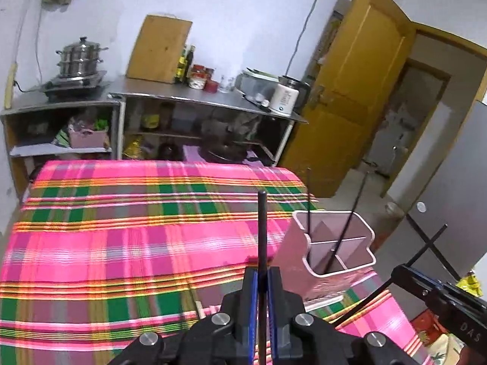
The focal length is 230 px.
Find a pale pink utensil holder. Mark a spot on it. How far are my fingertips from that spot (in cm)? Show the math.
Where the fingertips would meet: at (263, 273), depth ≈ 13.1 cm
Pale pink utensil holder: at (353, 262), depth ≈ 39.6 cm
Forward = object depth - fingertip depth = 39.6 - 13.1 = 26.5 cm
Right of the fingertips ≈ 16.4 cm
Down from the fingertips ≈ 5.4 cm
Straight-line distance = sqrt(forward^2 + right^2 + down^2) = sqrt(26.5^2 + 16.4^2 + 5.4^2) = 31.6 cm
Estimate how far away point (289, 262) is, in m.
0.34
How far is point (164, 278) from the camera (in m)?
0.33
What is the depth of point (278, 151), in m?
1.53
